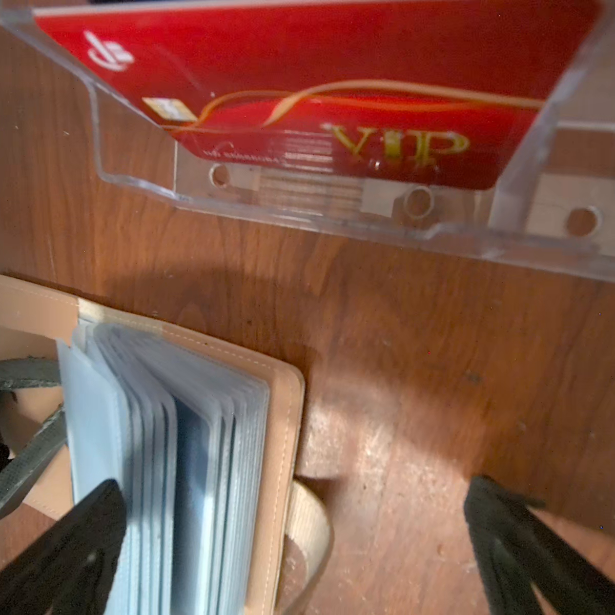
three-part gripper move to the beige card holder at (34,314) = 0.120 metres to the left; 0.014 metres up; 0.073 metres forward
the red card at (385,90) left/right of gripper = right
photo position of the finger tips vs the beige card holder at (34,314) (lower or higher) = lower
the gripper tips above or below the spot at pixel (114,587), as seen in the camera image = above
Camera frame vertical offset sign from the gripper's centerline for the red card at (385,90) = up
